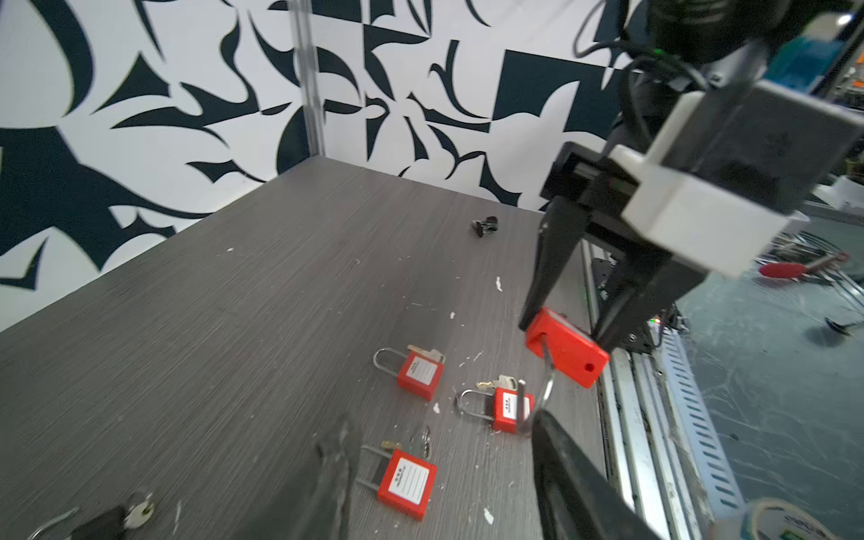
1. In inches, what are the coordinates of the key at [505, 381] in a camera-aligned frame (x forward, y left, z up) whose origin is the gripper's fingertip point?
(11.6, -3.2, -3.9)
2. Please provide the x, y, z coordinates, in inches, of the red padlock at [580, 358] in a frame centered at the closed fingertips of the gripper and aligned with the camera (x forward, y left, z up).
(2.5, -2.8, 0.1)
